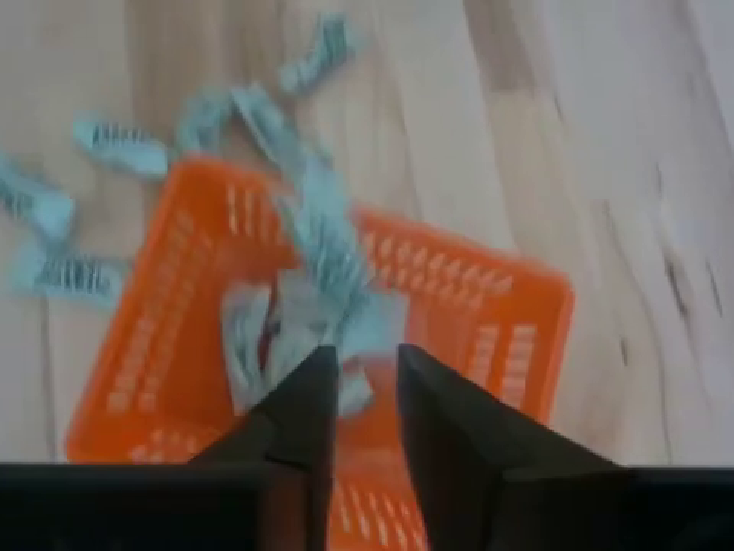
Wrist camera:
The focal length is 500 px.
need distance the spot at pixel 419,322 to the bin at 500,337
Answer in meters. 0.037
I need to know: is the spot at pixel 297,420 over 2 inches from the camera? yes
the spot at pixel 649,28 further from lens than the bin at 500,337 yes
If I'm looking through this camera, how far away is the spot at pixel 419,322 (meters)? 0.233
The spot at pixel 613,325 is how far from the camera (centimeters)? 25.4
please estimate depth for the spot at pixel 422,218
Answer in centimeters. 24.6
